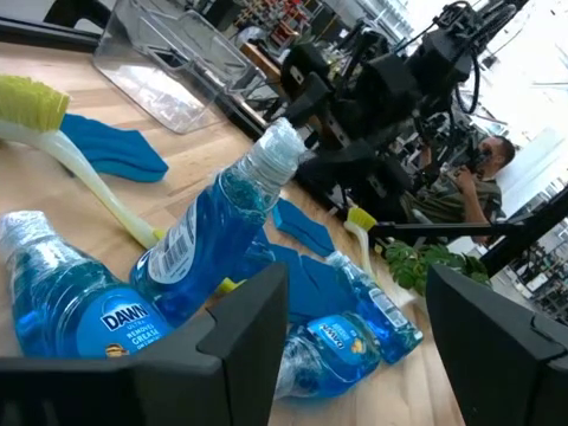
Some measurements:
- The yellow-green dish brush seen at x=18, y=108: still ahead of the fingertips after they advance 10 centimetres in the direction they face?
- Yes
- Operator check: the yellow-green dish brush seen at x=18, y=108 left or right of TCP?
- The yellow-green dish brush seen at x=18, y=108? left.
